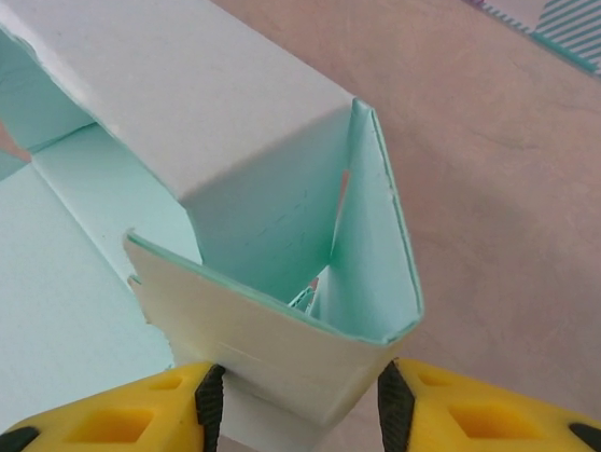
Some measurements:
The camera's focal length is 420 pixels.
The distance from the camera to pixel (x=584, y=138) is 37.8 cm.
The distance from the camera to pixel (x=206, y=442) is 8.0 cm.
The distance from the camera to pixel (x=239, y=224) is 9.0 cm.
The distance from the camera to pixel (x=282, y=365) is 7.8 cm.
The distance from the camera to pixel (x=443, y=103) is 42.2 cm.
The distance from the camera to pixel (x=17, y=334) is 15.9 cm.
